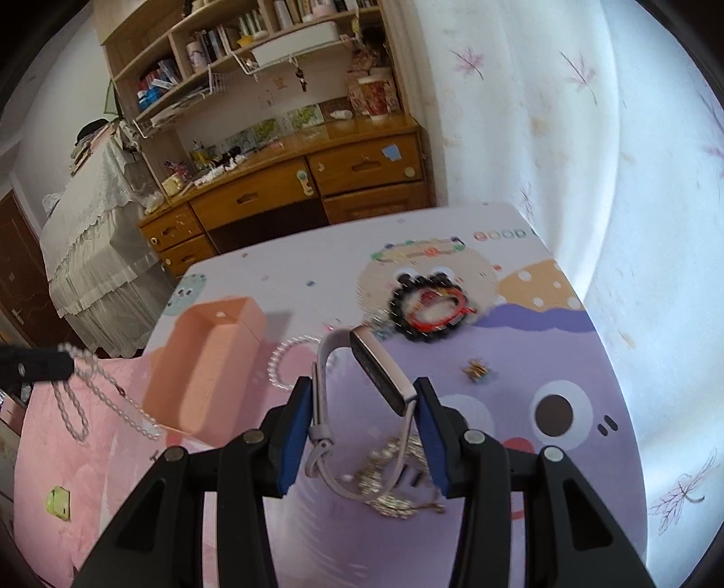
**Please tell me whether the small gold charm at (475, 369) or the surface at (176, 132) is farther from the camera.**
The surface at (176, 132)

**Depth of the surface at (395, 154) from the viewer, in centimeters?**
71.5 cm

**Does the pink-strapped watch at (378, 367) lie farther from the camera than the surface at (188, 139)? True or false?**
False

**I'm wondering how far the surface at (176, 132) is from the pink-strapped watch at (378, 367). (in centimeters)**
166.4 cm

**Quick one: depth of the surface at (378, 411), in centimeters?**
23.5 cm

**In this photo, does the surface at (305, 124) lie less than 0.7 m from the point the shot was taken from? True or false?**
False

